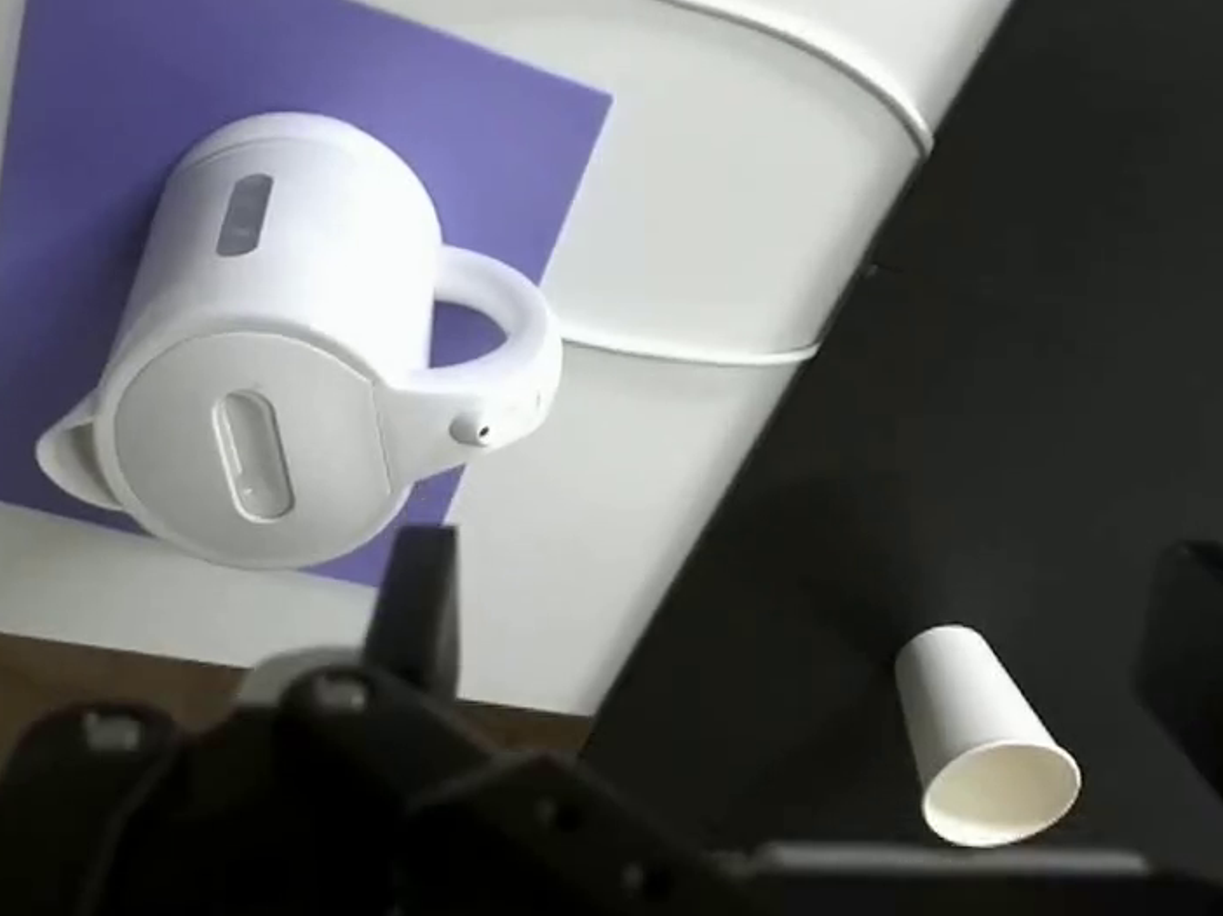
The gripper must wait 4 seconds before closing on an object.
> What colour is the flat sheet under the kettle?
Purple
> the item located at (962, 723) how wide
around 7.6 centimetres
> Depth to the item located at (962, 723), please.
around 70.8 centimetres
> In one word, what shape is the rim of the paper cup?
Round
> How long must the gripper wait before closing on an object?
4 seconds
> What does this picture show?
A white kettle sits on a purple sheet on a pale surface, with a white paper cup on a black surface nearby and dark gripper parts at the edges of the view.
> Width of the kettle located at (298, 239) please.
around 15.5 centimetres
